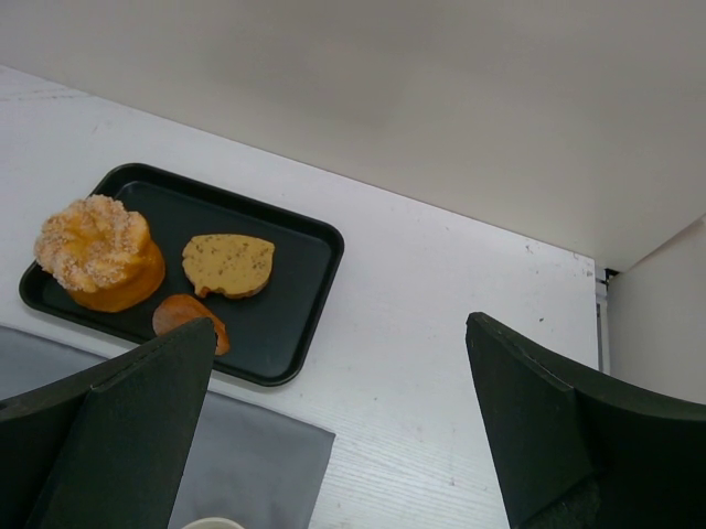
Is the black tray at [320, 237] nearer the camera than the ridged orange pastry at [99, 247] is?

no

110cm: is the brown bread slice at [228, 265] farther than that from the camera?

no

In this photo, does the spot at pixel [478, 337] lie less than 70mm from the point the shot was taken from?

no

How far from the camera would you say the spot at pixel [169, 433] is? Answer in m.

0.115

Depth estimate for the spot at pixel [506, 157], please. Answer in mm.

573

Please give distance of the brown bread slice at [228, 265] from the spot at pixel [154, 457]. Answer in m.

0.455

